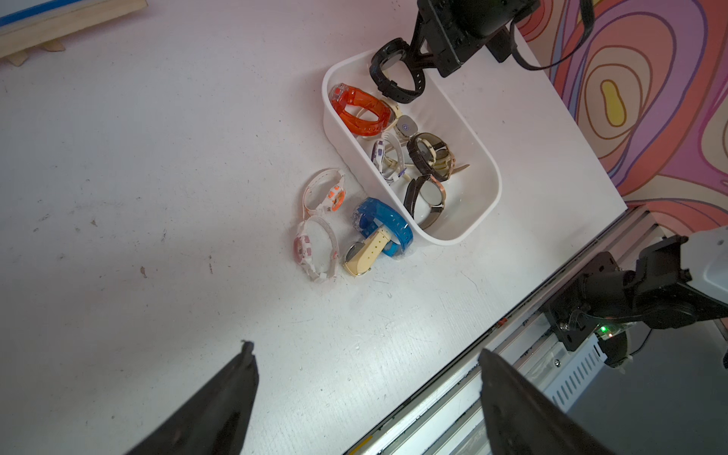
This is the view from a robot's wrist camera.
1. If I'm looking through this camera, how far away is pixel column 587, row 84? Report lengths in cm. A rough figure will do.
55 cm
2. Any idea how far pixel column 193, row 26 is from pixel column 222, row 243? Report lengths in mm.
275 mm
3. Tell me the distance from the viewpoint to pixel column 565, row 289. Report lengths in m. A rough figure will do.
0.39 m
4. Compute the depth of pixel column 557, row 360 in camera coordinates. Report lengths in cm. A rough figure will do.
36 cm
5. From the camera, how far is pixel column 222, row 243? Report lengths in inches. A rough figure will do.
11 in
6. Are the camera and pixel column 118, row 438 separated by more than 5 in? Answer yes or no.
yes
